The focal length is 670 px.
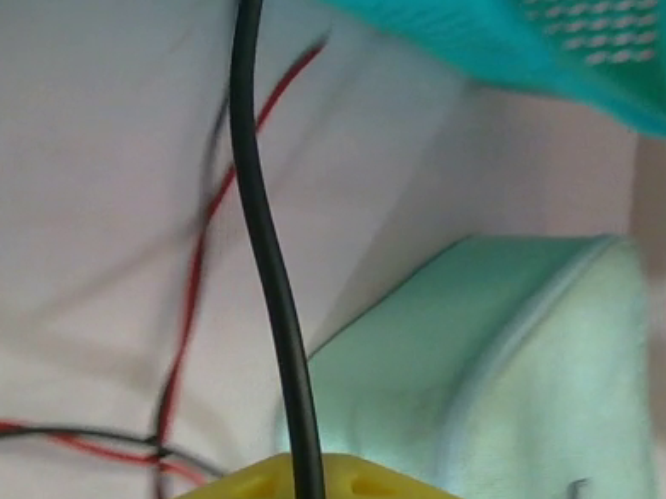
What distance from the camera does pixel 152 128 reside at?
0.241 m

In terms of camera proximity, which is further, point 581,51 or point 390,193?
point 581,51

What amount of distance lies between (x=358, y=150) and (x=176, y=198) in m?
0.114

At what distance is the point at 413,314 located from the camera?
32.3 centimetres

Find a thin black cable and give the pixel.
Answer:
(268, 240)

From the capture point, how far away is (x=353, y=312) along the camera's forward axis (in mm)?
338

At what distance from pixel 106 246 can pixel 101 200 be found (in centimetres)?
1.6

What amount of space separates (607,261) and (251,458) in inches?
8.20

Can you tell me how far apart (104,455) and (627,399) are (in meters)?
0.310

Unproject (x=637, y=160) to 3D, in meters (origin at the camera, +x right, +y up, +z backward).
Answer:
(0.307, 0.089, -0.685)

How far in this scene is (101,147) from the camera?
226 mm

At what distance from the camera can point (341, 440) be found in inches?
11.14

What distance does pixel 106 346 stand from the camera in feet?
0.760

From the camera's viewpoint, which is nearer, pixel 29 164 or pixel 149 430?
pixel 29 164

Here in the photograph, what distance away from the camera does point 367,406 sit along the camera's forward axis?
0.275 m

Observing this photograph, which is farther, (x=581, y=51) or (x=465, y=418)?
(x=581, y=51)

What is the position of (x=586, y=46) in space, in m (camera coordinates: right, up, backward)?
(0.156, 0.125, -0.417)

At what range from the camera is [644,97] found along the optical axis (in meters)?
0.396
